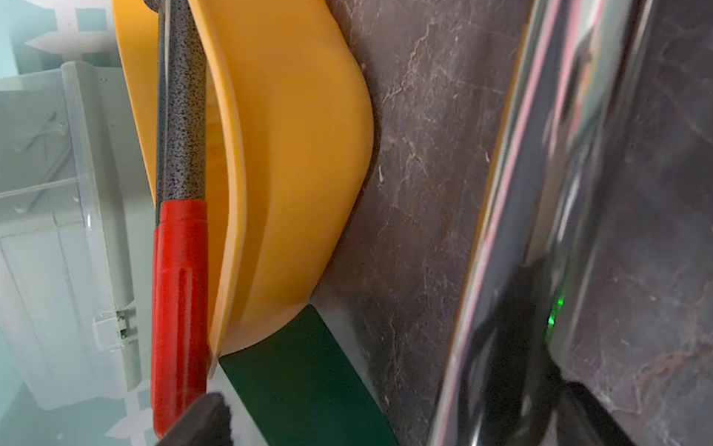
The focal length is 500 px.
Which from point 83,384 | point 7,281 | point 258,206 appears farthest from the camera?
point 83,384

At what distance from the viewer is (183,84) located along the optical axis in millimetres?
284

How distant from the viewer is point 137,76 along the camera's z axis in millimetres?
458

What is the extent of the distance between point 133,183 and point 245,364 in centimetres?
28.4

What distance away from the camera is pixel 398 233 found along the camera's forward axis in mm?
229

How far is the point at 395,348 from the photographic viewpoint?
0.256 meters

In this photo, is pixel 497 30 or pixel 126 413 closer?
pixel 497 30

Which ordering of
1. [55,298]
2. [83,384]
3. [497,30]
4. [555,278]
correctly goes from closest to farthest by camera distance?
[555,278] → [497,30] → [55,298] → [83,384]

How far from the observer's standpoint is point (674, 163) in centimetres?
11.2

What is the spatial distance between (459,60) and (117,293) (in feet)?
1.664

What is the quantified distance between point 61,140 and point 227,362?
0.348m

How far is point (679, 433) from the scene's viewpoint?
0.128 meters

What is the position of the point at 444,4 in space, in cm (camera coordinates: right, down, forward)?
(3.2, -7.3, 16.8)

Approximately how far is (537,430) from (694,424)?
5.5 centimetres

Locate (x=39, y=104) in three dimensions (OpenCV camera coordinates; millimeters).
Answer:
(-328, -118, 528)

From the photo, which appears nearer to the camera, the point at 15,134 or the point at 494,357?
the point at 494,357

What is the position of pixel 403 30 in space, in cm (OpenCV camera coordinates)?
(1.9, -7.3, 19.3)

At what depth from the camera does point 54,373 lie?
0.678m

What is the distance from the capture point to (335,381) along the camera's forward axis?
287 mm

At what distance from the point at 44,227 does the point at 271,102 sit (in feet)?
1.289

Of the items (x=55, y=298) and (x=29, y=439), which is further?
(x=29, y=439)

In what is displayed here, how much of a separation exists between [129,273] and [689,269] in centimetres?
54.5

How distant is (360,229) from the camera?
0.861ft
